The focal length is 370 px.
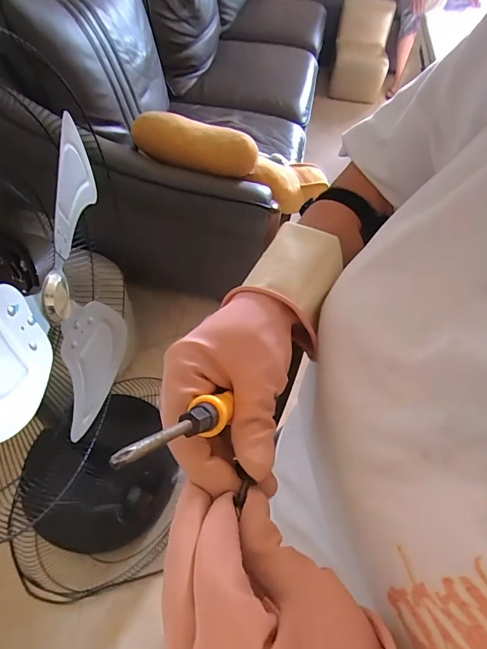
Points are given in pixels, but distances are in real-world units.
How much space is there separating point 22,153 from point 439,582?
1.868 ft

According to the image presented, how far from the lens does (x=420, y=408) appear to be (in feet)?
0.551

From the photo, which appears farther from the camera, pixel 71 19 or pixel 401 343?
pixel 71 19

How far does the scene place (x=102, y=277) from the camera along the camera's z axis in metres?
1.191

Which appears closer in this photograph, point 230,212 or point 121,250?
point 230,212

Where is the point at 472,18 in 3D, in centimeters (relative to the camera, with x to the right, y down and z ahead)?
(123.8, -165.3, 201.4)

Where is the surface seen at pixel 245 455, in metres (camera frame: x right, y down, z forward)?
(0.001, 0.066, 0.188)

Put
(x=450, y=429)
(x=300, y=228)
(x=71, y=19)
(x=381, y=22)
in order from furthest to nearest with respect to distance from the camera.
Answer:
(x=381, y=22) → (x=71, y=19) → (x=300, y=228) → (x=450, y=429)

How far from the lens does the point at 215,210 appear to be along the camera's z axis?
3.085ft

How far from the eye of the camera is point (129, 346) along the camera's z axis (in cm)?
132.3

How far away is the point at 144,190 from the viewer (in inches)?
34.22

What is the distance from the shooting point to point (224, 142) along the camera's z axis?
0.898 m

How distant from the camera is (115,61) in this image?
1066mm

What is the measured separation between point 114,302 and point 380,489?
114.4cm

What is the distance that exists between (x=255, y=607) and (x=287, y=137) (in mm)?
1545

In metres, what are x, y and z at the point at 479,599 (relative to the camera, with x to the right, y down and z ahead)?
(0.081, 0.094, 0.128)

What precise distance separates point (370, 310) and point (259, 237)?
2.922 ft

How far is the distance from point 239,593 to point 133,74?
4.549 ft

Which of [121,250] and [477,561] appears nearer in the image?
[477,561]

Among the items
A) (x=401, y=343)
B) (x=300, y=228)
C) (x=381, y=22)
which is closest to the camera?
(x=401, y=343)

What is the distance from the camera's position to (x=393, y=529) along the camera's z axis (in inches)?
6.34

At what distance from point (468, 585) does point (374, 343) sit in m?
0.104

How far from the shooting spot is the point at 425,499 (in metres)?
0.155
